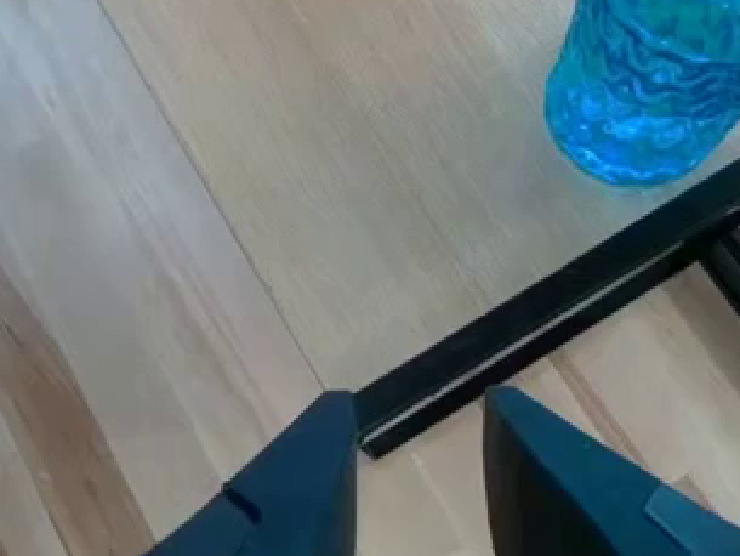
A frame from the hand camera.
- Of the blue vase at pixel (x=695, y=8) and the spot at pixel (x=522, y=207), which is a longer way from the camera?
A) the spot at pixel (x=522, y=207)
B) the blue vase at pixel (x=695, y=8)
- A
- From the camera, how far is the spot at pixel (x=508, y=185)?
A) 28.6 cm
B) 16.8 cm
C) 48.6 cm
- A
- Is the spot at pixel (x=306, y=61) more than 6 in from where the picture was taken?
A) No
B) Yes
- B
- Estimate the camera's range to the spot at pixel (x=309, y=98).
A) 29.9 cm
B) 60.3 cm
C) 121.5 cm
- A
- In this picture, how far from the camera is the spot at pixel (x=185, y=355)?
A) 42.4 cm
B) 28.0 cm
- A
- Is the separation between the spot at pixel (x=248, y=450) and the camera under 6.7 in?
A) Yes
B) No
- B
